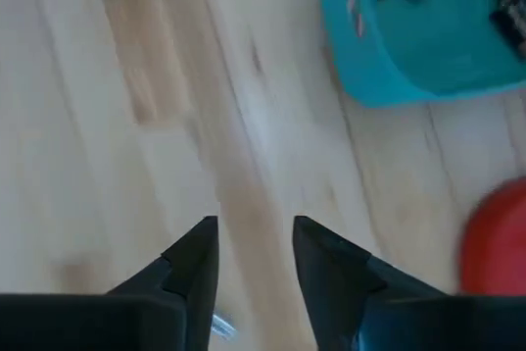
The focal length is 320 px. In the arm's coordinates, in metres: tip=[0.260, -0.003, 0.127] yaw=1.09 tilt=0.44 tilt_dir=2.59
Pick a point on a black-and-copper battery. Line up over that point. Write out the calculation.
Black-and-copper battery: at (512, 17)
Where the gripper would land: (231, 217)
Gap right in the picture ~ 0.220 m
Gap up in the picture ~ 0.159 m
Picture right, in the arm's axes = (cos(yaw), sin(yaw)) = (cos(1.09), sin(1.09)) = (0.462, 0.887)
Picture up, in the arm's axes = (-sin(yaw), cos(yaw)) = (-0.887, 0.462)
Move = gap right * picture right + gap up * picture up = 0.220 * (0.462, 0.887) + 0.159 * (-0.887, 0.462) = (-0.039, 0.269) m
New position = tip + move = (0.260, -0.003) + (-0.039, 0.269) = (0.221, 0.266) m
Length of the move = sqrt((-0.039)**2 + 0.269**2) = 0.272 m
Already lined up (within 0.02 m)? 0.272 >= 0.02, so no
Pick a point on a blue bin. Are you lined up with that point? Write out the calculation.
Blue bin: at (430, 52)
Where the gripper would land: (231, 217)
Gap right in the picture ~ 0.158 m
Gap up in the picture ~ 0.132 m
Picture right, in the arm's axes = (cos(yaw), sin(yaw)) = (cos(1.09), sin(1.09)) = (0.462, 0.887)
Picture up, in the arm's axes = (-sin(yaw), cos(yaw)) = (-0.887, 0.462)
Move = gap right * picture right + gap up * picture up = 0.158 * (0.462, 0.887) + 0.132 * (-0.887, 0.462) = (-0.044, 0.201) m
New position = tip + move = (0.260, -0.003) + (-0.044, 0.201) = (0.216, 0.198) m
Length of the move = sqrt((-0.044)**2 + 0.201**2) = 0.206 m
Lined up (within 0.02 m)? 0.206 >= 0.02, so no
